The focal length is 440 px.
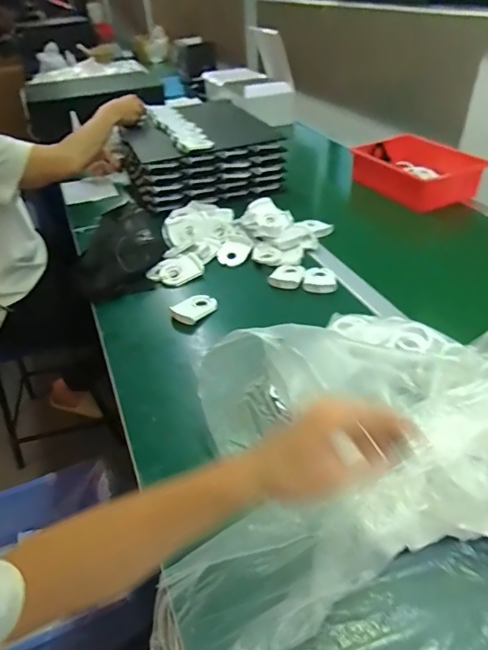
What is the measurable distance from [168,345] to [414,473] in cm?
42.9

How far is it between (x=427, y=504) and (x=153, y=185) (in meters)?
0.962

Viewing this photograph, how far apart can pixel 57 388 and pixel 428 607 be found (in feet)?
5.011

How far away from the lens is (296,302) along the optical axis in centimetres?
85.9

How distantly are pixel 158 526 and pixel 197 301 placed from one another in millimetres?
497

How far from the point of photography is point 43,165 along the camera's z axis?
44.44 inches

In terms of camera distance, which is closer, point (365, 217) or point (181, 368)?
point (181, 368)

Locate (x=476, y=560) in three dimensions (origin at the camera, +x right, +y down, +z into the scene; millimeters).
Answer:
(236, 240, 439)

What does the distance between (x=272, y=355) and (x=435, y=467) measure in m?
0.217

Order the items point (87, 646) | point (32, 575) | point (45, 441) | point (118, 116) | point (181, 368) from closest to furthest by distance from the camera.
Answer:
point (32, 575) < point (181, 368) < point (87, 646) < point (118, 116) < point (45, 441)

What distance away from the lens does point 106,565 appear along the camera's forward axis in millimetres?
371

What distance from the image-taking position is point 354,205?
1202 mm

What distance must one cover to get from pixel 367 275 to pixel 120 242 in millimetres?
728

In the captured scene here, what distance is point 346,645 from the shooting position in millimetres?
384

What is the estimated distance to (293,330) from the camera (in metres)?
0.596

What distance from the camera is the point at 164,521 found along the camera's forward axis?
14.69 inches

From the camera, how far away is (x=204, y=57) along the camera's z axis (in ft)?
7.853

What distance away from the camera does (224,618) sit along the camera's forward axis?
39.2 cm

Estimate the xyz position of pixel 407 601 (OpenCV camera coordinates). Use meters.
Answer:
(0.154, 0.261, 0.407)

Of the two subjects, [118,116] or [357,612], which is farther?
[118,116]

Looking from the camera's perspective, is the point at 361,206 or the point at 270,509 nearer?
the point at 270,509

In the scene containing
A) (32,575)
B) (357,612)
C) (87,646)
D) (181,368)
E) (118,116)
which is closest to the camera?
(32,575)

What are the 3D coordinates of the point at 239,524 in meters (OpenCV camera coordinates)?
(-0.004, 0.205, 0.447)
